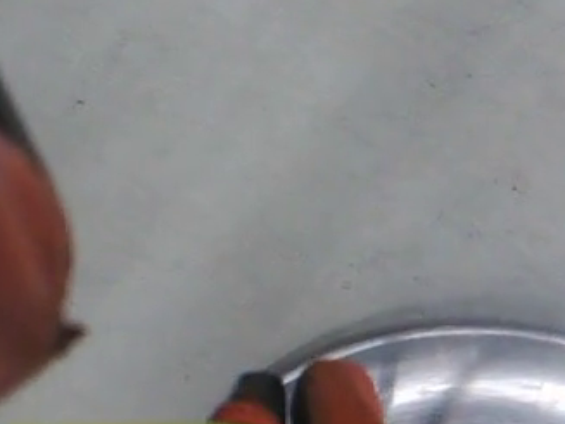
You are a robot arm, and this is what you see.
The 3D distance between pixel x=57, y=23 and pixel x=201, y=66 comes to 2.8 in.
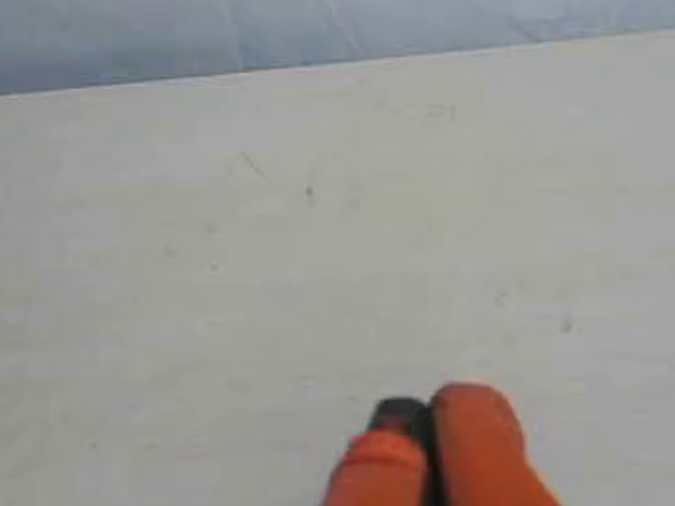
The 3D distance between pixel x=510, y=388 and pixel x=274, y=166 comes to 9.1 in.
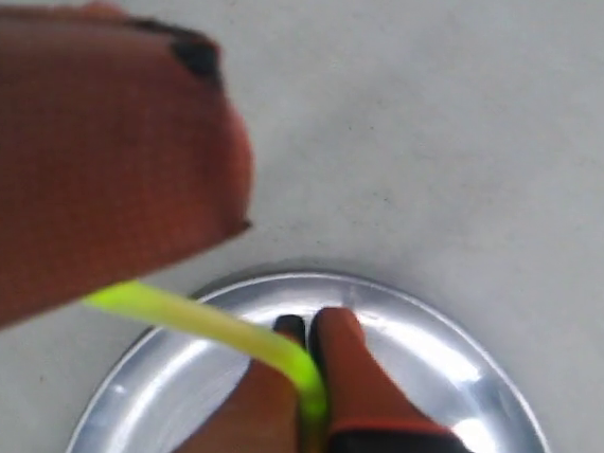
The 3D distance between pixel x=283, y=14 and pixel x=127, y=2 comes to 4.2 in.
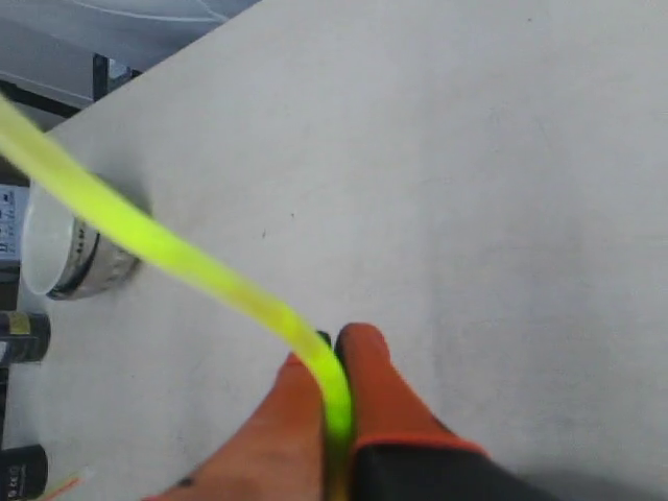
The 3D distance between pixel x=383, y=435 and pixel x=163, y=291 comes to 18.5 in.
